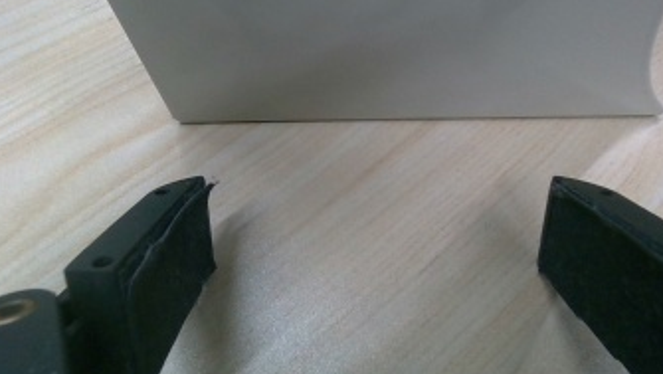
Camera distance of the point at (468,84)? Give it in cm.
11.8 cm
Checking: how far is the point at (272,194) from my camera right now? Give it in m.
0.120 m
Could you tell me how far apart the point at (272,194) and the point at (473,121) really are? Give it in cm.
6.5 cm
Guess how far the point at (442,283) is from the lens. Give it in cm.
10.9 cm
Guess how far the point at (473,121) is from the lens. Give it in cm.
13.1 cm
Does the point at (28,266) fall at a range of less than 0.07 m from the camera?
No
